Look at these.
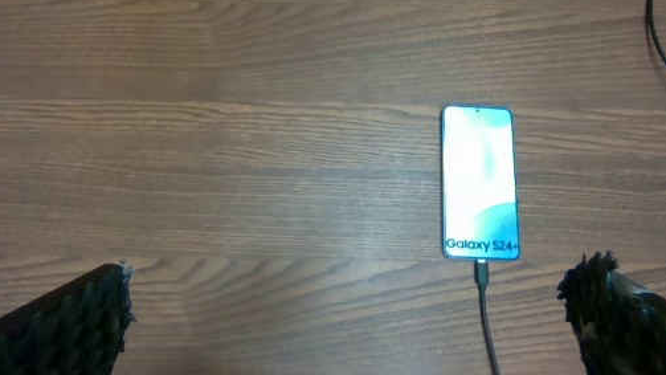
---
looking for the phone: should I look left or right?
Right.
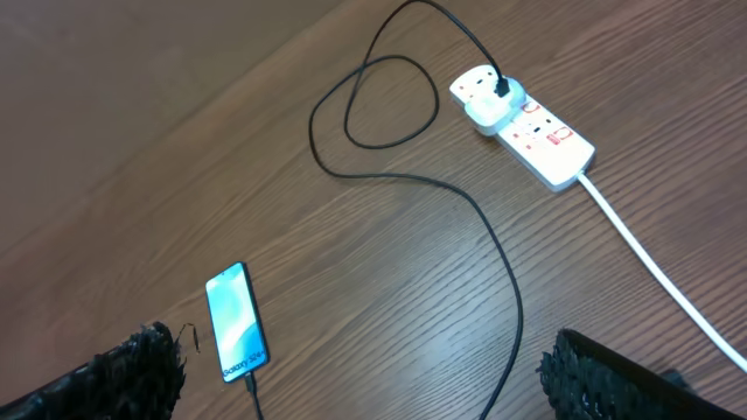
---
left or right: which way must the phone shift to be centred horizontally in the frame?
Right.
